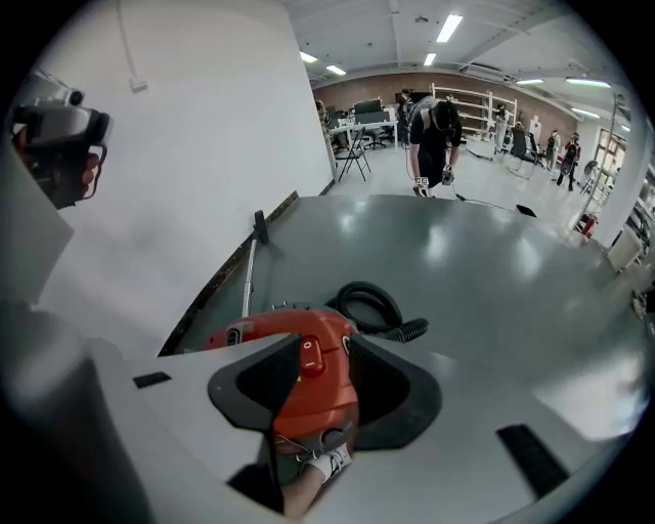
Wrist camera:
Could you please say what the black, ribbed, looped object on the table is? It is a coiled flexible hose.
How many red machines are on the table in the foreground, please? There is one red machine in the foreground.
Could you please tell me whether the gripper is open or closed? The gripper is open.
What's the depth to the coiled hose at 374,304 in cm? In camera coordinates, the coiled hose at 374,304 has a depth of 64.5 cm.
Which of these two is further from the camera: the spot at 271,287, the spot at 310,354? Of the spot at 271,287 and the spot at 310,354, the more distant from the viewpoint is the spot at 271,287.
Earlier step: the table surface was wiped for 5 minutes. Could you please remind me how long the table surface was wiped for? The table surface was wiped for 5 minutes.
